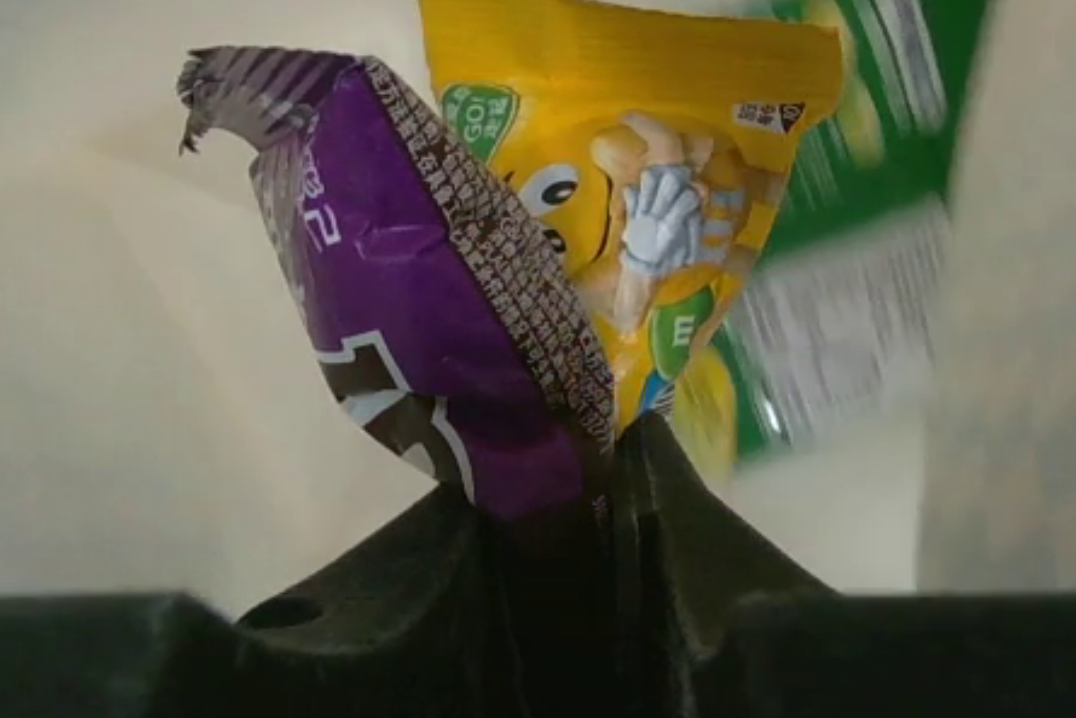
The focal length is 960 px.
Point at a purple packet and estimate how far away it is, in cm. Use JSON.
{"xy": [412, 308], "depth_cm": 10.1}
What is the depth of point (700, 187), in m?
0.129
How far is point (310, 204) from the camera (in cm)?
10.3
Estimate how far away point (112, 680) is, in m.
0.032
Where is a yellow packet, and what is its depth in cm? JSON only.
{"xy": [639, 184], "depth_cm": 12.6}
